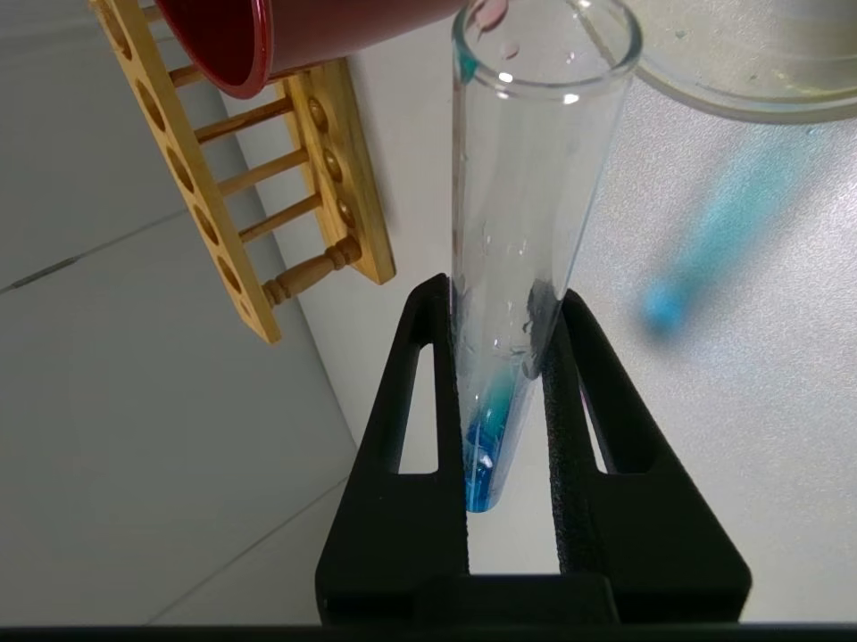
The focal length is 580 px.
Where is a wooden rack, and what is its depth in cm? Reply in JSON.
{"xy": [314, 103], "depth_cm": 30.0}
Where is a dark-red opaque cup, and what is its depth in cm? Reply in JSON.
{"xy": [283, 47], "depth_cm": 12.0}
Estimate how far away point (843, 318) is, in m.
0.145
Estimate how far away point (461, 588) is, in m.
0.062
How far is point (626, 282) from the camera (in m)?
0.202
